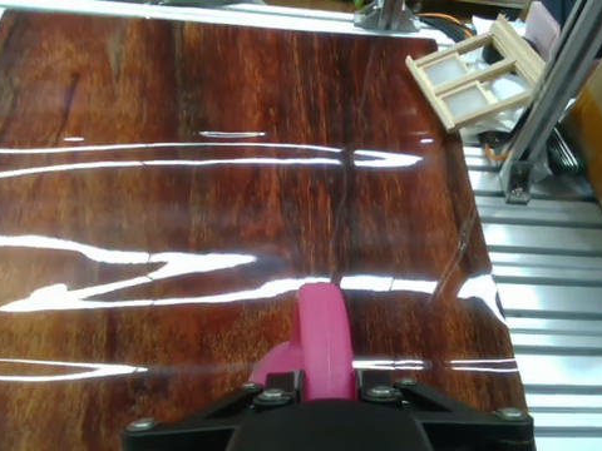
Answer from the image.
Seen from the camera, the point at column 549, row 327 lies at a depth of 56.7 centimeters.
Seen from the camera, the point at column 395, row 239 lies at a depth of 61.6 centimeters.
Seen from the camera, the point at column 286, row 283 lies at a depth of 57.4 centimeters.
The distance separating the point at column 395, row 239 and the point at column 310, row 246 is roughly 9.5 centimeters.
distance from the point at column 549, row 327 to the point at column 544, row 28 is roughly 43.6 centimeters
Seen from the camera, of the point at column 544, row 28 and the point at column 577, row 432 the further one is the point at column 544, row 28.
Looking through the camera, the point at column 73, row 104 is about 69.6 centimeters away.
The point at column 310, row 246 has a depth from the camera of 60.3 centimeters.
